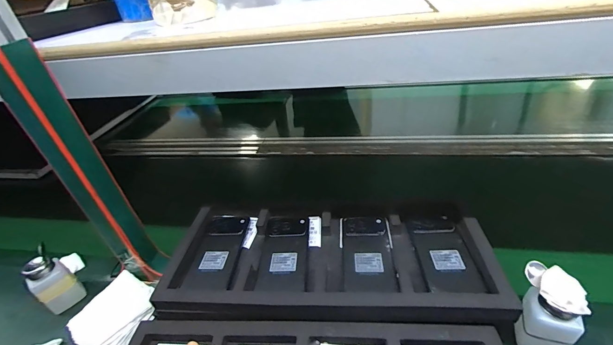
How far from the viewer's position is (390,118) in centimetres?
232.5

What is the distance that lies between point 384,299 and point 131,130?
1.248 m

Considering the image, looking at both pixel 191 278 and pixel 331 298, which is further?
pixel 191 278

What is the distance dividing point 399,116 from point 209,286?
217.0cm

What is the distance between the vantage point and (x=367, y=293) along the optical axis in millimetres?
411

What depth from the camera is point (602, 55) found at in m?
0.272

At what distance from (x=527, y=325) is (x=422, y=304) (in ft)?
0.476

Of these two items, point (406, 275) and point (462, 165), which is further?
point (462, 165)

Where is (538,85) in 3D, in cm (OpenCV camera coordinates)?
(115.7, -43.5, 153.1)

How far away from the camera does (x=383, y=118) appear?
7.639 ft

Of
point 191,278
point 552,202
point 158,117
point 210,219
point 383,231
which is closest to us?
point 191,278

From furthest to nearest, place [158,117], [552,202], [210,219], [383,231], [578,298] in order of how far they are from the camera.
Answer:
[158,117] > [552,202] > [210,219] > [383,231] > [578,298]

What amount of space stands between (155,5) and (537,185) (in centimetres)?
86.9

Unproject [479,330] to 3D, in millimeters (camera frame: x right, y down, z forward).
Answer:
(221, 201, 392)

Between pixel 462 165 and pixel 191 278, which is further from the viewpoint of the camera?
pixel 462 165

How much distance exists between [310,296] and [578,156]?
777 millimetres

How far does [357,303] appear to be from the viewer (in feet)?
1.325

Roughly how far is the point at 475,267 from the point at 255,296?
31.0 cm

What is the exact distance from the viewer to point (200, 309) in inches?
16.53

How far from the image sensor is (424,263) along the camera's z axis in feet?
1.481

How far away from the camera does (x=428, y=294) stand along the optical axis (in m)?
0.393

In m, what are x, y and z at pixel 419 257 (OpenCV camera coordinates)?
(0.170, 0.128, 0.463)

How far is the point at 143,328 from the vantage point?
437 mm
